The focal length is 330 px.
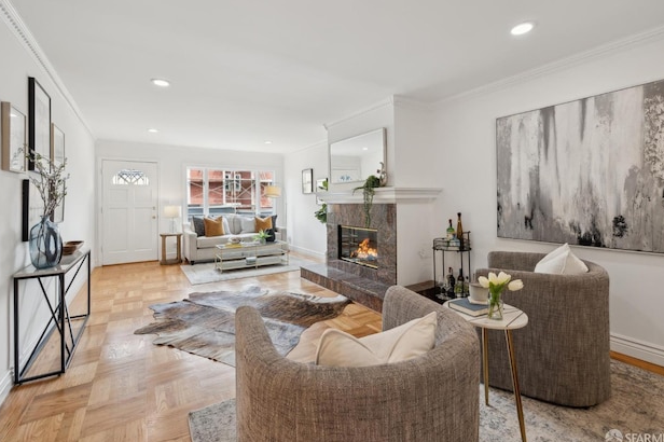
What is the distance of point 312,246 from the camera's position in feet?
22.3

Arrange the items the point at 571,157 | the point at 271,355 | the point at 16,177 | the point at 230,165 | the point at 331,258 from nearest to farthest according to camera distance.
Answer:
1. the point at 271,355
2. the point at 16,177
3. the point at 571,157
4. the point at 331,258
5. the point at 230,165

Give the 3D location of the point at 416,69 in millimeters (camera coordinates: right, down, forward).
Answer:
(757, -1354, 2894)

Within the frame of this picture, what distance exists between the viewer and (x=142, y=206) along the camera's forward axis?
6277 millimetres

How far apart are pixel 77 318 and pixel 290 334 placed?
2205 mm

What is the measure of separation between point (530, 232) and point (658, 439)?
1708 mm

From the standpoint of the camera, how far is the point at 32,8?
1.98 meters

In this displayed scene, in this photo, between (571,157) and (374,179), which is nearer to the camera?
(571,157)

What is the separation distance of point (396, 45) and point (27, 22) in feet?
8.23

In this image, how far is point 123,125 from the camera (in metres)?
4.93

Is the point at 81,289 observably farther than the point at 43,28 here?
Yes

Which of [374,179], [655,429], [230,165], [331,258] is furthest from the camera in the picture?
[230,165]

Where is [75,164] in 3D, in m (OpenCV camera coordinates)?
(-3.25, -0.72, 4.14)

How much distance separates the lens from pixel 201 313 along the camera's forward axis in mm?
3430

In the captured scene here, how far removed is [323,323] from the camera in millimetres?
3167

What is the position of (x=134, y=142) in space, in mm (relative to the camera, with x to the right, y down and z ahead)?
(-3770, -1491, 6202)

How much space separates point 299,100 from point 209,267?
3.39 m

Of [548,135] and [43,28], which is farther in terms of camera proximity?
[548,135]

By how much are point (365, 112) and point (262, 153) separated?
4.01m

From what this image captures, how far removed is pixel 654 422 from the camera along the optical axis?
170 cm

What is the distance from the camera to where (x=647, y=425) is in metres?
1.68

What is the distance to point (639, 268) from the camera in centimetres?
239

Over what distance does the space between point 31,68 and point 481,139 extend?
3.99m
